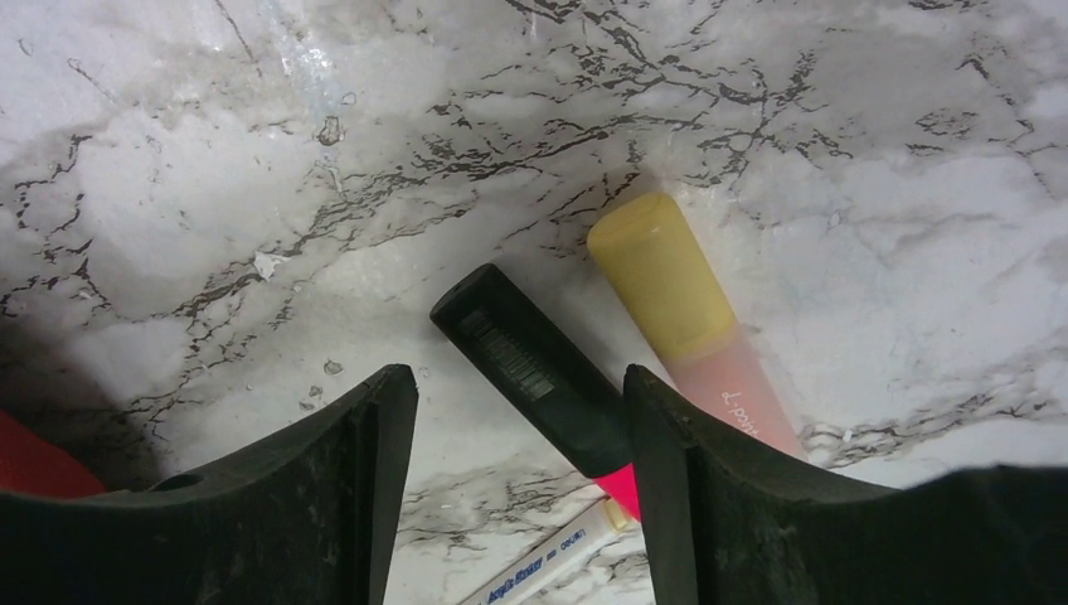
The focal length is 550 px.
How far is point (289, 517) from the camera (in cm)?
7.3
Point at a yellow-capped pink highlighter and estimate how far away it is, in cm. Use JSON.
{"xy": [687, 314], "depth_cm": 13.8}
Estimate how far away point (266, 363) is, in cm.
16.8
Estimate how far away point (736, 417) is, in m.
0.157
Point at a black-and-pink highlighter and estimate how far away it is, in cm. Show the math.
Location: (535, 373)
Opposite edges: (527, 420), (588, 360)
Size in the image = √((588 - 527)² + (420 - 360)²) = 86 px
Actual size ≈ 2.6 cm
Depth = focal length · actual size / size in the image = 550 · 2.6 / 86 = 16.6 cm
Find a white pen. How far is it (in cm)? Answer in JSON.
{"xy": [547, 561], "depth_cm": 20.3}
